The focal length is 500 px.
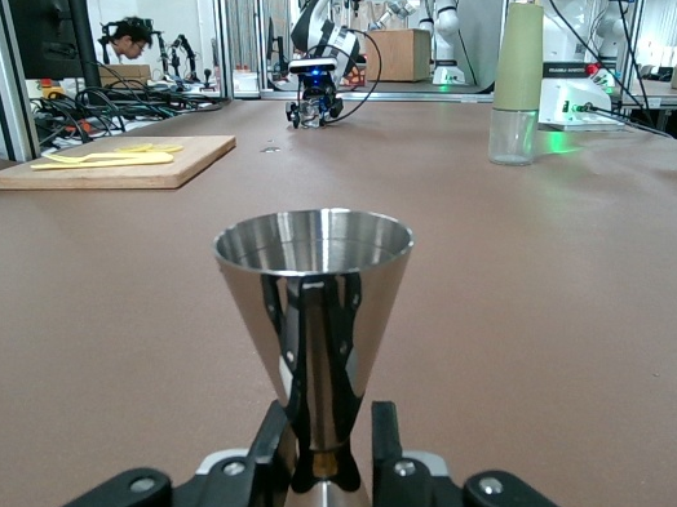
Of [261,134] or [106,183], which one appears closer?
[106,183]

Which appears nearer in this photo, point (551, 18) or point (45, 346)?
point (45, 346)

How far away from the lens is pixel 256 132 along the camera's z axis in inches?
44.61

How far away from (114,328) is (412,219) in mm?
299

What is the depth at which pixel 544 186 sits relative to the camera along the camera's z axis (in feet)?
2.072

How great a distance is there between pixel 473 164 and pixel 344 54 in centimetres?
61.0

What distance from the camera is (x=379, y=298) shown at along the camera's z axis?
0.110 meters

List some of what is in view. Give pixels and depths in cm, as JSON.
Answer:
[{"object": "jigger", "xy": [315, 299], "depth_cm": 10.2}]

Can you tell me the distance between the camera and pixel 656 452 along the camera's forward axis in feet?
0.672

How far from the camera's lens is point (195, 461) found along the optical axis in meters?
0.209

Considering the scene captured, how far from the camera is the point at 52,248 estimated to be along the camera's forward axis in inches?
17.48

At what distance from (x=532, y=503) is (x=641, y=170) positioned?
0.764 meters

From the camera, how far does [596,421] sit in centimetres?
22.4

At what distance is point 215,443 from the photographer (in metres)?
0.218

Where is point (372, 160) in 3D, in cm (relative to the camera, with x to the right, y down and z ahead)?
(5.5, -14.9, 79.6)

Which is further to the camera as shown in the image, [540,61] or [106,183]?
[540,61]

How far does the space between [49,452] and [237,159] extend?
64.3 centimetres

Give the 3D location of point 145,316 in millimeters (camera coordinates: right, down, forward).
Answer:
(-122, 40, 325)
